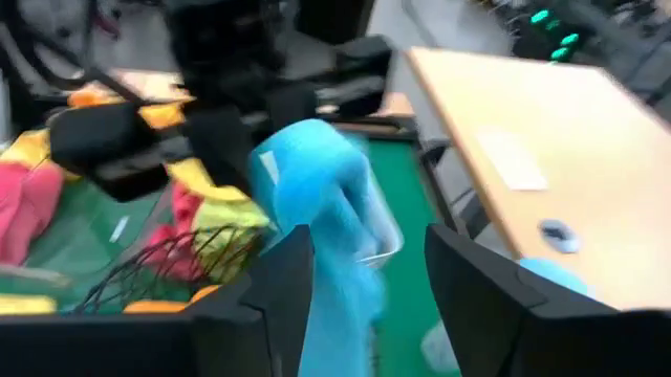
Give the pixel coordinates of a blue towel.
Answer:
[326,219]

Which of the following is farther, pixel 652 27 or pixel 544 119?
pixel 652 27

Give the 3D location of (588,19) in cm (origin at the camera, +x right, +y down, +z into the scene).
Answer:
(218.9, -145.3, 291.4)

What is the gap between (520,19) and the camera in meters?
3.333

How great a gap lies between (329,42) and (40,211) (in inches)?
101.31

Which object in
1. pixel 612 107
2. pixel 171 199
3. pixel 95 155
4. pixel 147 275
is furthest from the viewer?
pixel 612 107

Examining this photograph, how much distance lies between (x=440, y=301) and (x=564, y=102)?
115.5 centimetres

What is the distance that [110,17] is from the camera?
237.1cm

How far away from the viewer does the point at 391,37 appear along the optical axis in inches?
119.27

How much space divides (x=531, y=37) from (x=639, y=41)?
823 millimetres

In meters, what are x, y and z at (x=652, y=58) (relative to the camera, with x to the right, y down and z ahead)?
(2.455, -1.002, 2.617)

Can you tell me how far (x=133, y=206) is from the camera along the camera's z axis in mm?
529

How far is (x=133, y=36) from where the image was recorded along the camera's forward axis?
2366 mm

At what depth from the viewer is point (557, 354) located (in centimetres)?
5.2

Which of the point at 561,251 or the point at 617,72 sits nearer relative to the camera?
the point at 561,251

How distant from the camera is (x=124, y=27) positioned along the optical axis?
7.913ft

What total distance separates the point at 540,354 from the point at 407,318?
19.14 inches

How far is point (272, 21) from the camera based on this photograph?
171 mm
